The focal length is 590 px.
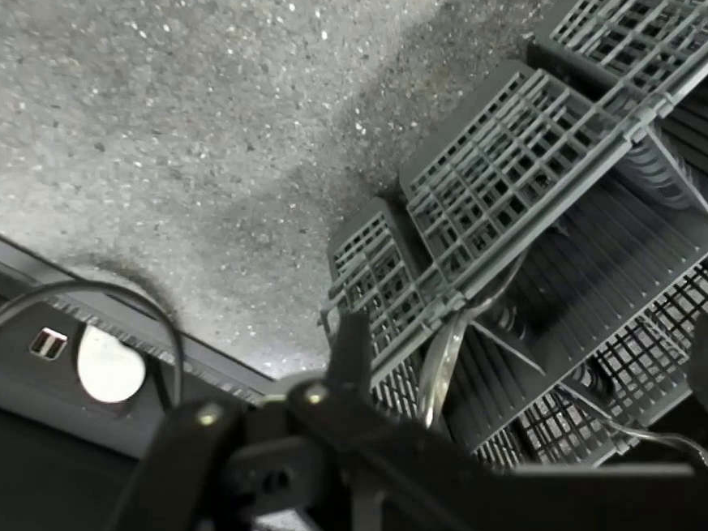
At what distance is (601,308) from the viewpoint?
25.9cm

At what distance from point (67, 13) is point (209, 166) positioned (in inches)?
3.35

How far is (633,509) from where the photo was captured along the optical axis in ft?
0.274

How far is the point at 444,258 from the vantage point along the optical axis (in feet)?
0.793

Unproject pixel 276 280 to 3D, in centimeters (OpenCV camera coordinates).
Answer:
(-4.4, 0.8, 34.9)

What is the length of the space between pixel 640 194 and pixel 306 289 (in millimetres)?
190

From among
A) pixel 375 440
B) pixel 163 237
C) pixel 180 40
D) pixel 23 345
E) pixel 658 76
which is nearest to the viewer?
pixel 375 440

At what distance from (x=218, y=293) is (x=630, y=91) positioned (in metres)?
0.238

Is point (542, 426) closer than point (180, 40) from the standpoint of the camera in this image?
No

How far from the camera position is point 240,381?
386 millimetres

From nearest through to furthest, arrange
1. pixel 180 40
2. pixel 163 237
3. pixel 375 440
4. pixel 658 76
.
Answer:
pixel 375 440 < pixel 658 76 < pixel 180 40 < pixel 163 237

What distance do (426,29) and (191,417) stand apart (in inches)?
9.42

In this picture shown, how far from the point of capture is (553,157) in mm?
227

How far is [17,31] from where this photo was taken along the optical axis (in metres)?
0.265

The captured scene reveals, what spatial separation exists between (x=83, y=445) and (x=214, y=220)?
0.184 meters

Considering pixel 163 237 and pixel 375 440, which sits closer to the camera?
pixel 375 440

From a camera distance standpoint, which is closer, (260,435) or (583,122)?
(260,435)

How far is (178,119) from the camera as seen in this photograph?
0.294m

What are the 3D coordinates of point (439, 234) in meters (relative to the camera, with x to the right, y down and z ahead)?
(0.038, -0.014, 0.261)

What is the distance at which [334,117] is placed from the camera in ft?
1.001

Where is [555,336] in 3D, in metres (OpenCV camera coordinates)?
(0.094, 0.033, 0.270)

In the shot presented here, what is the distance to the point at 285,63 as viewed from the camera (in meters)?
0.288

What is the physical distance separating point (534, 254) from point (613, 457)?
11.6cm
